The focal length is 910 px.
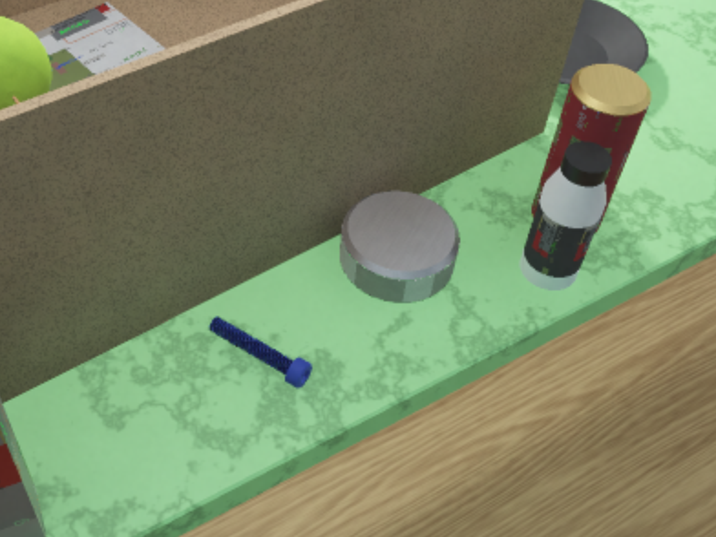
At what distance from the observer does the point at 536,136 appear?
0.786 metres

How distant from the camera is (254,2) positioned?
0.878 m

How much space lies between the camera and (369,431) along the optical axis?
61.6cm

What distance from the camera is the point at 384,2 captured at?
1.804ft

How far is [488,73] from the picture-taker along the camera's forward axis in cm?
67.5

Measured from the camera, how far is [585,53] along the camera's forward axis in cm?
85.9

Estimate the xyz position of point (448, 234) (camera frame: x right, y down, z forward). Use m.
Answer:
(0.064, -0.024, 0.658)

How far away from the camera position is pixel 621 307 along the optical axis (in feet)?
6.182

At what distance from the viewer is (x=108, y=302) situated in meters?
0.579

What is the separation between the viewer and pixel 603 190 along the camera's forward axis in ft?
2.025

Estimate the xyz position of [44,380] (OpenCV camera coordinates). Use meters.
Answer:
(-0.206, 0.074, 0.592)
